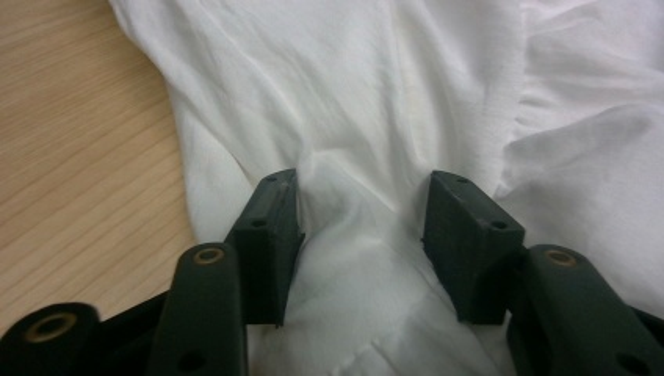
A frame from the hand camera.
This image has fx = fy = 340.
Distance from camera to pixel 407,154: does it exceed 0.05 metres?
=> Yes
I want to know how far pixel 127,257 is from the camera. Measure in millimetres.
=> About 112 millimetres
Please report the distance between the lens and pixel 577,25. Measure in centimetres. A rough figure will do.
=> About 17 centimetres
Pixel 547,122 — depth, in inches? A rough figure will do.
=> About 5 inches
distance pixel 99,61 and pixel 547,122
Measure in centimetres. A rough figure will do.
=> About 19 centimetres
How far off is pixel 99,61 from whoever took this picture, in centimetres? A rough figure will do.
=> About 15 centimetres
